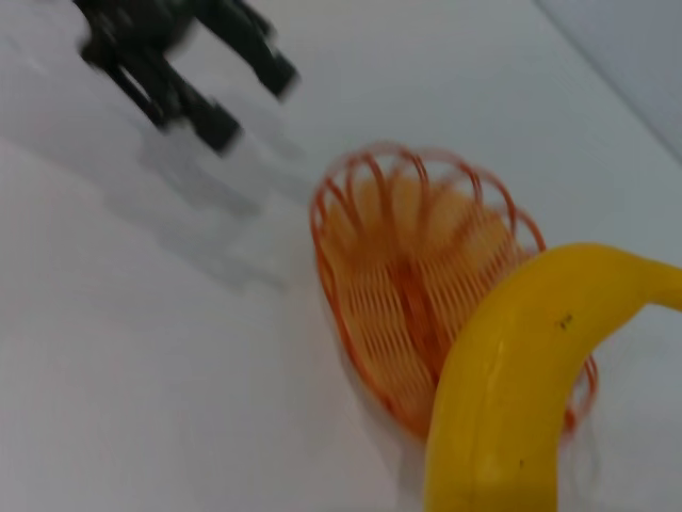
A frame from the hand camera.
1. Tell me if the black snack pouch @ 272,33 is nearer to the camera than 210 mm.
I can't see the black snack pouch here.
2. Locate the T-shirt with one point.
No T-shirt in view, so I can't say.
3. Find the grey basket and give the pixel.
There isn't a grey basket in this view.
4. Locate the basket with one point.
422,273
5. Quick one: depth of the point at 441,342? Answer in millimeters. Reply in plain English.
The range from the camera to the point at 441,342 is 331 mm.
